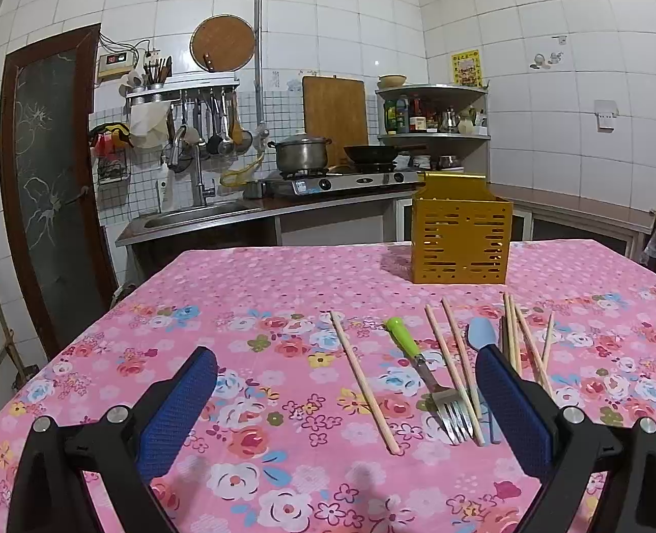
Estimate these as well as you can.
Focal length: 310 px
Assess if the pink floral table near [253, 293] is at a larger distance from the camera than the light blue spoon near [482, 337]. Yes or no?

Yes

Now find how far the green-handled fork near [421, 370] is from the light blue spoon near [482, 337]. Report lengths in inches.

~3.4 inches

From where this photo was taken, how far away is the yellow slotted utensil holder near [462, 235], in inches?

~17.0 inches

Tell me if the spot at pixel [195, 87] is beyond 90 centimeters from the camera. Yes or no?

Yes

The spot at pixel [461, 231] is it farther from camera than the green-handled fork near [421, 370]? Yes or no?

Yes

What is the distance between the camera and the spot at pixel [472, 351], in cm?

~29.5 centimeters

